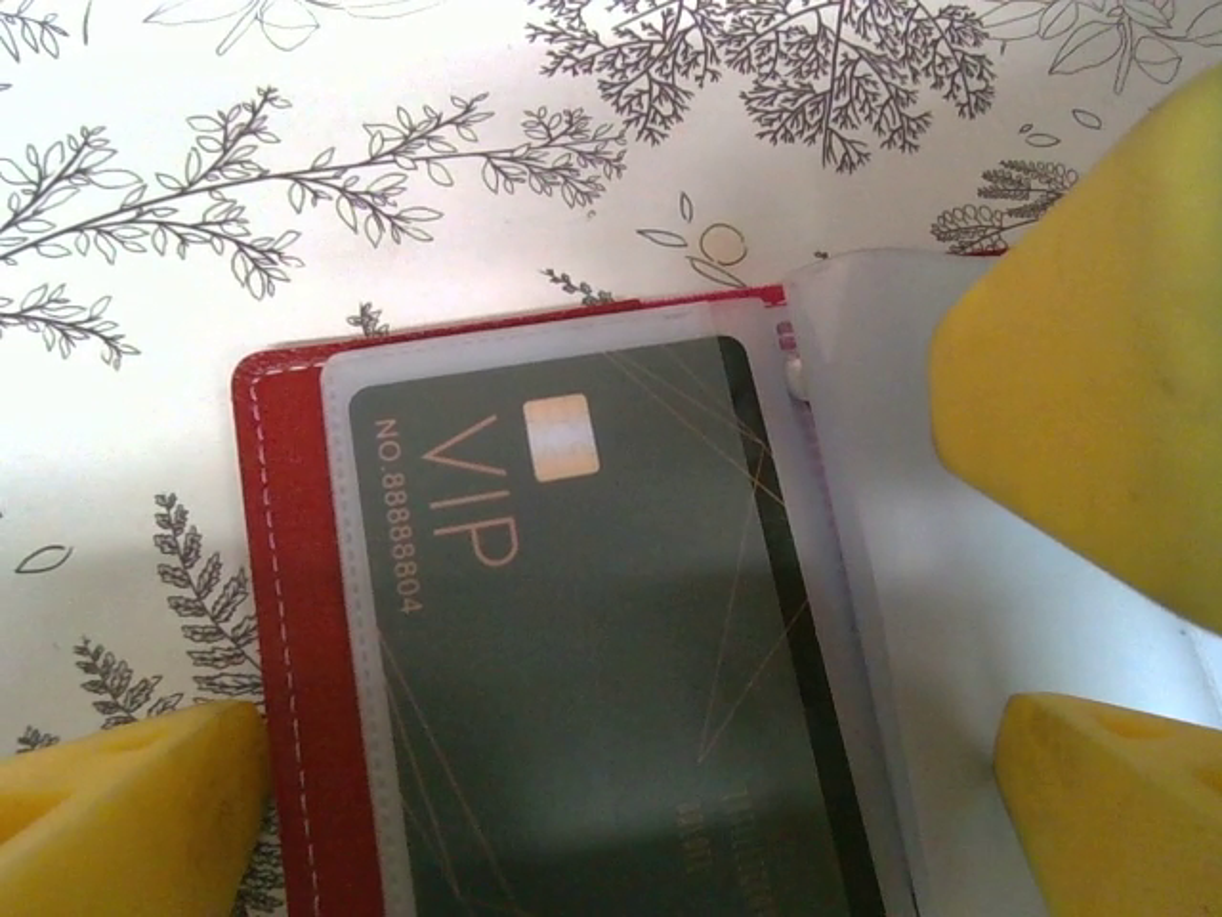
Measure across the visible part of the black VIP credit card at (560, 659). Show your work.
Physical size ≈ 5.5 cm
Opposite edges: (386, 684), (812, 623)
Apparent size = √((812 - 386)² + (684 - 623)²) = 430 px
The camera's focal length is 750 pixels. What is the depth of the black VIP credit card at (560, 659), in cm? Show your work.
Depth = focal length · physical size / apparent size = 750 · 5.5 / 430 = 9.6 cm
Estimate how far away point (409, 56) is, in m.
0.120
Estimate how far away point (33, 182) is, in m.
0.109
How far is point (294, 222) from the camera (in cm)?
11.2
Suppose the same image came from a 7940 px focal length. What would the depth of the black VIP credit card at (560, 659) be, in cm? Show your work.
Depth = focal length · physical size / apparent size = 7940 · 5.5 / 430 = 101.6 cm
